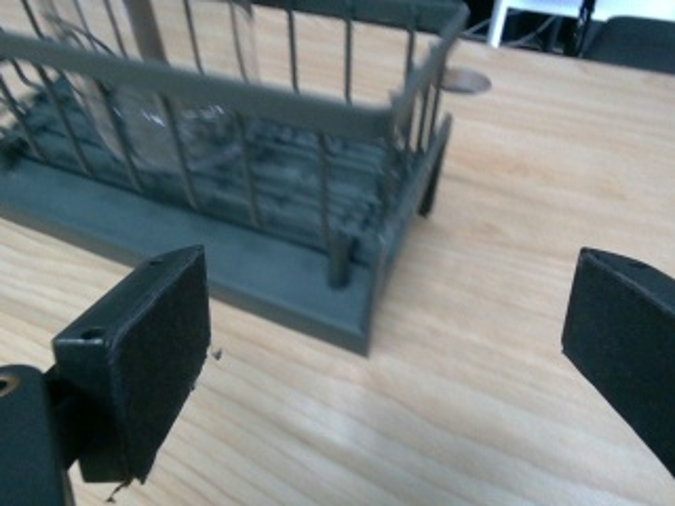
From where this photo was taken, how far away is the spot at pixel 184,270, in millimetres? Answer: 84 mm
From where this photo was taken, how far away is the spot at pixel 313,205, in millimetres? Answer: 203 mm
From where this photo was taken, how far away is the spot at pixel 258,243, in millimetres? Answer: 198 mm
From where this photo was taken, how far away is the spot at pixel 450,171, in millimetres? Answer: 272 mm
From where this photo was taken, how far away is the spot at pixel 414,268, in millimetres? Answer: 215 mm
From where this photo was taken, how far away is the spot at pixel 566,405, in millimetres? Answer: 167 mm
